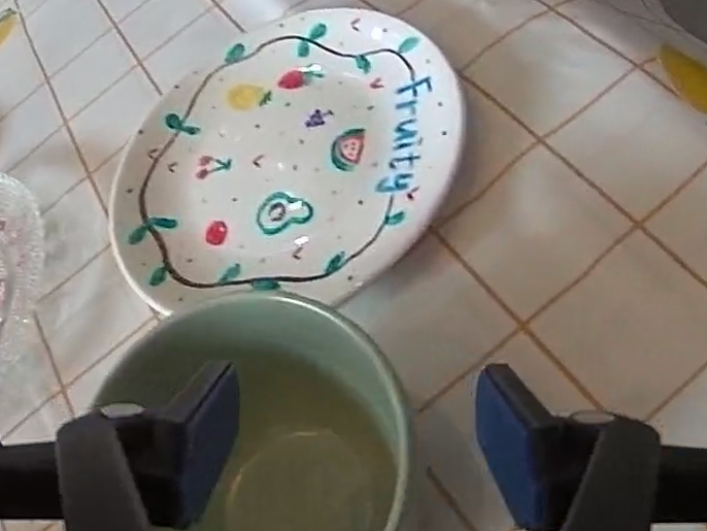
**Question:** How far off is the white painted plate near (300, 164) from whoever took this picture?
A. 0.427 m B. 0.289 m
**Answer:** B. 0.289 m

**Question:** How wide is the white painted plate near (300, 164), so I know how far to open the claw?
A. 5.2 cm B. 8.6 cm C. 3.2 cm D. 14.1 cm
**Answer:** D. 14.1 cm

